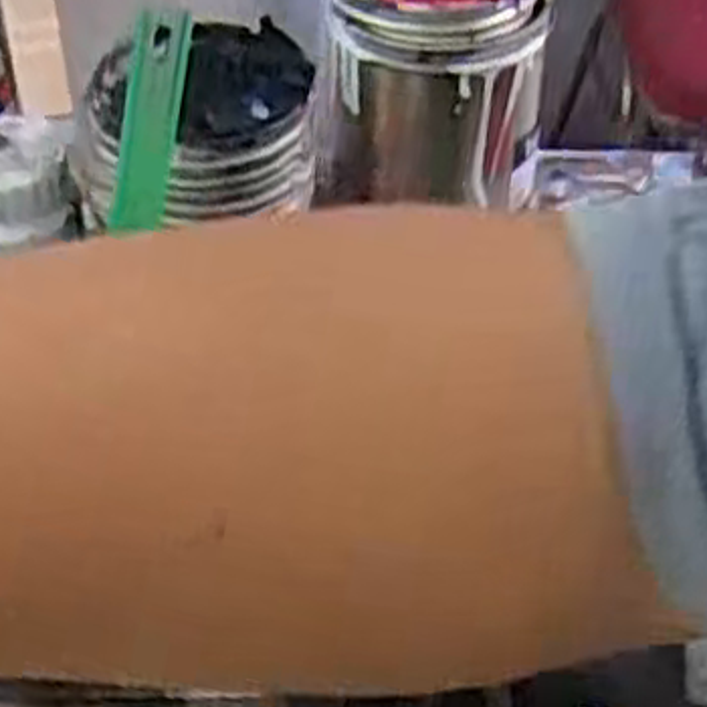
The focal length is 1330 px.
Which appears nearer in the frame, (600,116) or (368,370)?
(368,370)

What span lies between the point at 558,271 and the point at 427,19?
0.427 meters

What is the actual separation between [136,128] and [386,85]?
0.207 metres

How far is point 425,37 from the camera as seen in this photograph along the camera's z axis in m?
0.647

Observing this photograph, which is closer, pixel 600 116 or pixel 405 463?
pixel 405 463

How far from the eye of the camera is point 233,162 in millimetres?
587

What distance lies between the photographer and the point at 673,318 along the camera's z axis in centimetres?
24.7

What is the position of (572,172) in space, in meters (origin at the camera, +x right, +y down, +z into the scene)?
(0.132, -0.108, 0.828)

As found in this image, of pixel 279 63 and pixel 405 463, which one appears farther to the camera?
pixel 279 63

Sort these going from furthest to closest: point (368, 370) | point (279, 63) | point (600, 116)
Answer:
point (600, 116) → point (279, 63) → point (368, 370)

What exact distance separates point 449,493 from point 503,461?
11 mm

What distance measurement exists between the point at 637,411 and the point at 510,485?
1.03 inches

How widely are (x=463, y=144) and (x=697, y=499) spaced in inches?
18.30

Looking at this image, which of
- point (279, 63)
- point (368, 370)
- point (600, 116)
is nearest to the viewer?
point (368, 370)

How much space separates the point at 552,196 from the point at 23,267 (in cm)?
63.5

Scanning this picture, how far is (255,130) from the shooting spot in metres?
0.590

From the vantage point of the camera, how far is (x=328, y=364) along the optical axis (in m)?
0.238

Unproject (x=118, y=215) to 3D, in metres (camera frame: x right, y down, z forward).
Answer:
(-0.094, -0.055, 0.533)

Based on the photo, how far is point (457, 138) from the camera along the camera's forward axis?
68.5 cm

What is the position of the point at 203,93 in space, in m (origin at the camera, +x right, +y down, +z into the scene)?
(-0.064, -0.110, 0.573)

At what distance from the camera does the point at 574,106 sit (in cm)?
198.8

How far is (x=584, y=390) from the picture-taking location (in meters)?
0.242

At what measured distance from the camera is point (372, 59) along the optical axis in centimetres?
65.1
